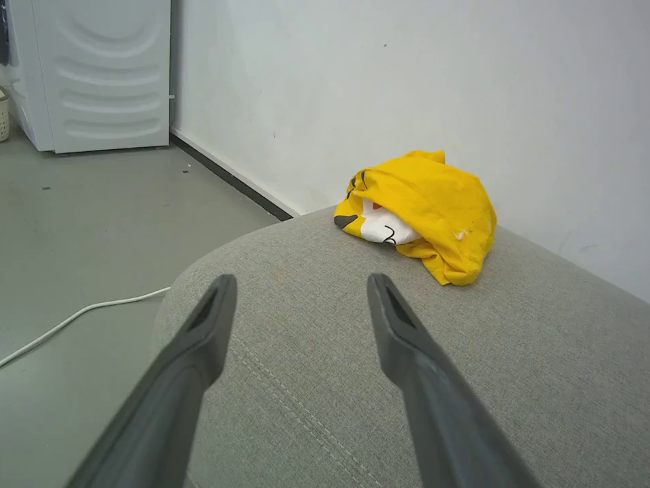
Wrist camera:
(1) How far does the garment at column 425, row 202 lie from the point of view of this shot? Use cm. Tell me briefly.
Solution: 37.1 cm.
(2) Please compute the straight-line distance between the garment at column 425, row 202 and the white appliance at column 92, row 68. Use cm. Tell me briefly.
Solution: Estimated: 131.4 cm.
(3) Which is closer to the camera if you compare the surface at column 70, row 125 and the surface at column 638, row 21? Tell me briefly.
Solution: the surface at column 638, row 21
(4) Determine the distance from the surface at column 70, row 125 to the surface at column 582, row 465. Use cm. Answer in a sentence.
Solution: I get 156.9 cm.
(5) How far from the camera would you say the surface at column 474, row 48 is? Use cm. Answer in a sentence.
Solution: That's 64.3 cm.
